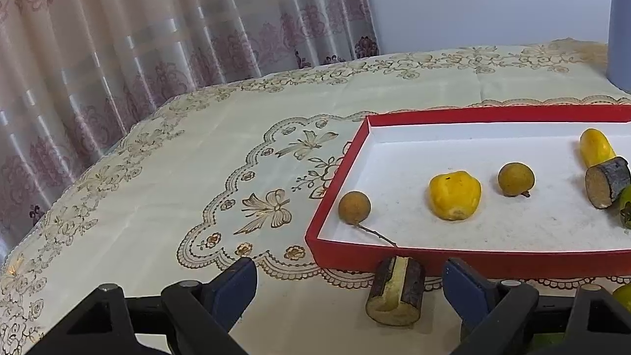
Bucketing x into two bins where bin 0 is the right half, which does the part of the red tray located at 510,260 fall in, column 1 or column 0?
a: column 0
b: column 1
a
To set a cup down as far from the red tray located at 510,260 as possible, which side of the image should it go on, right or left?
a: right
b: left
b
